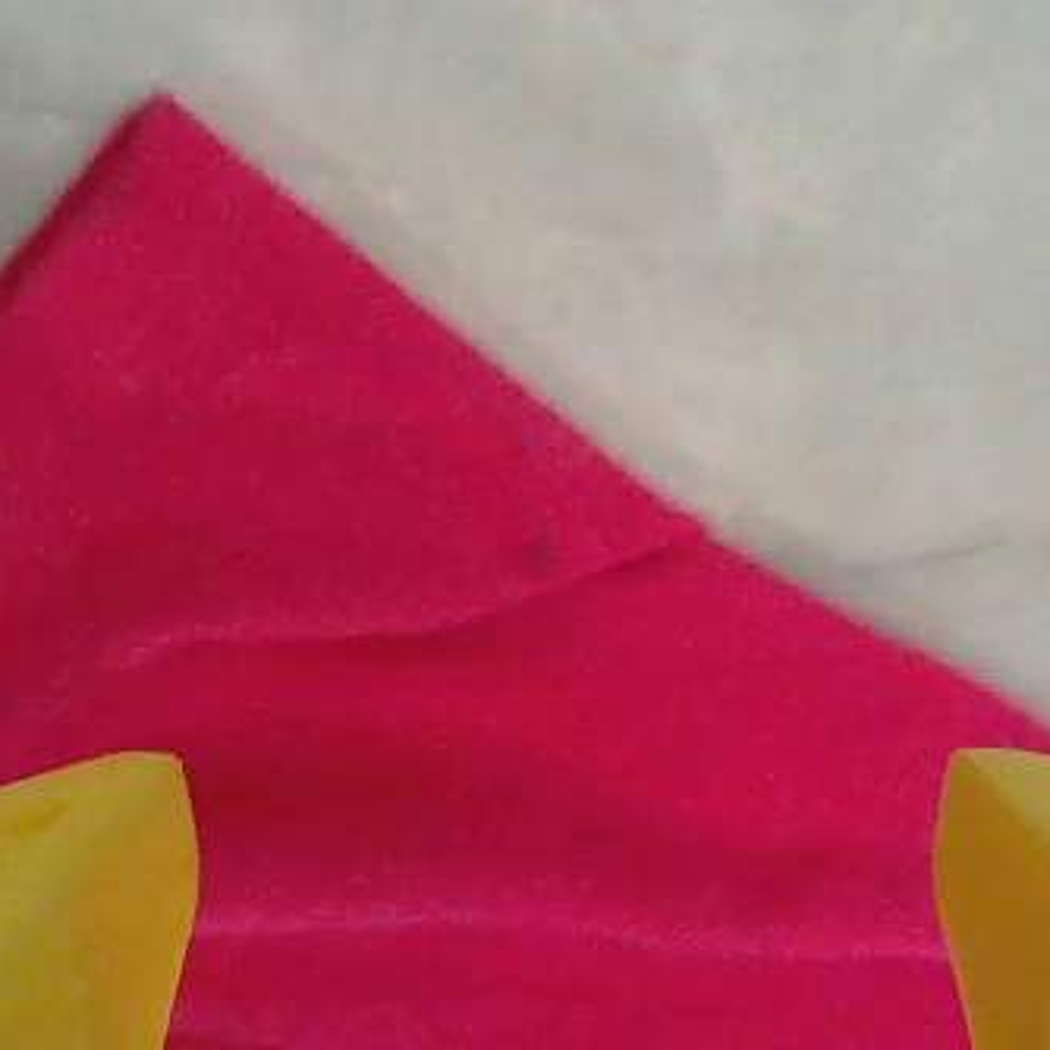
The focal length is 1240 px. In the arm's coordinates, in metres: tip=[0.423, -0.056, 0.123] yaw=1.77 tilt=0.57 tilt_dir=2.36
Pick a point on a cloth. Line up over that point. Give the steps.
Cloth: pixel (290, 504)
Spot straight below the gripper: (231, 496)
Gap right in the image ≈ 0.009 m
Gap up in the image ≈ -0.003 m
Image right, in the arm's axes = (cos(yaw), sin(yaw)) = (cos(1.77), sin(1.77)) = (-0.198, 0.980)
Image up, in the arm's axes = (-sin(yaw), cos(yaw)) = (-0.980, -0.198)
Move = gap right × image right + gap up × image up = 0.009 × (-0.198, 0.980) + (-0.003) × (-0.980, -0.198) = (0.001, 0.009) m
Target = tip + move = (0.423, -0.056) + (0.001, 0.009) = (0.424, -0.047) m
Length of the move = √(0.001² + 0.009²) = 0.009 m
Lined up before moving (within 0.02 m)? 0.009 < 0.02, so yes
